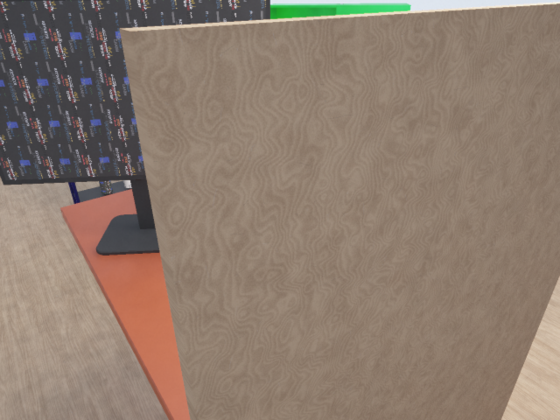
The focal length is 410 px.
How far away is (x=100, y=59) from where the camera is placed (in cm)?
77.9

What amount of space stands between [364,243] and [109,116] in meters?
0.639

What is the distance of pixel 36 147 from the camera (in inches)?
33.43

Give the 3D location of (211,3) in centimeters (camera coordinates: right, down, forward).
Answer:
(-12.6, -38.0, 74.8)

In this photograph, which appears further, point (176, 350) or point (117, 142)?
point (117, 142)

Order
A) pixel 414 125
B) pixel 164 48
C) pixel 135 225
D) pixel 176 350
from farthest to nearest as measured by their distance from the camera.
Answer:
pixel 135 225, pixel 176 350, pixel 414 125, pixel 164 48

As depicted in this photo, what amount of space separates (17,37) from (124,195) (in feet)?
1.618

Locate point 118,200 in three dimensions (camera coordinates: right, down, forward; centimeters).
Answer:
(-44.6, -2.5, 112.7)

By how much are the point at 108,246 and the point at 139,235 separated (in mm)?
70

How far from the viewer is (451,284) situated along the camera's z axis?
0.597 meters

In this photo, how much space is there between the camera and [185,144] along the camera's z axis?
258mm

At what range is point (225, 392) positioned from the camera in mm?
380

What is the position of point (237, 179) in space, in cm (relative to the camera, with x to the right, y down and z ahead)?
(-3.0, -2.2, 29.3)

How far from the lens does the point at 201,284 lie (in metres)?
0.311

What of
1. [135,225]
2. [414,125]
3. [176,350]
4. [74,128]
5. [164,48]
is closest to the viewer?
[164,48]

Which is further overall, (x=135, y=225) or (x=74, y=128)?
(x=135, y=225)

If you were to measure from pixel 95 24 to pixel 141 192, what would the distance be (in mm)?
349

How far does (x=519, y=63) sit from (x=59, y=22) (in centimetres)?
75.1

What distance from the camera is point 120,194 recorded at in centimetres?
116.0

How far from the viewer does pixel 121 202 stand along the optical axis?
111.7 centimetres

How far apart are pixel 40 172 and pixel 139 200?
8.25 inches

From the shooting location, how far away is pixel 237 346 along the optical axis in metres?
0.365

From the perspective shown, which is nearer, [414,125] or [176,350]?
[414,125]
